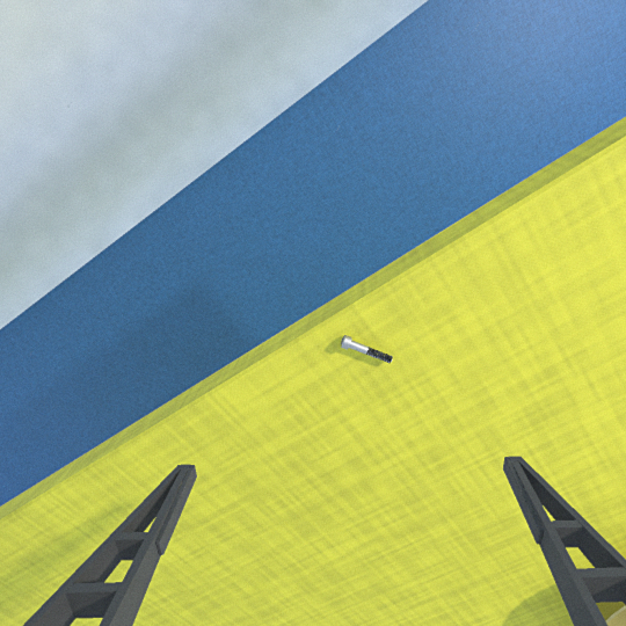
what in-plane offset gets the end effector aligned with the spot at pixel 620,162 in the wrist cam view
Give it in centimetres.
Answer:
right: 13.5, up: 7.9
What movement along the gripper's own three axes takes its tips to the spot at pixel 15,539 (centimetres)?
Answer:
left: 25.3, down: 19.0, forward: 13.8
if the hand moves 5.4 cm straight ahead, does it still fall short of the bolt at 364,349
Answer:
Yes
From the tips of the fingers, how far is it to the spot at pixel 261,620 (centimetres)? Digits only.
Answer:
33.3
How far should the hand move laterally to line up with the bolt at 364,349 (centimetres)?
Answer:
right: 0.9
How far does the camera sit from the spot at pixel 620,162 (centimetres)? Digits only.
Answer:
21.9
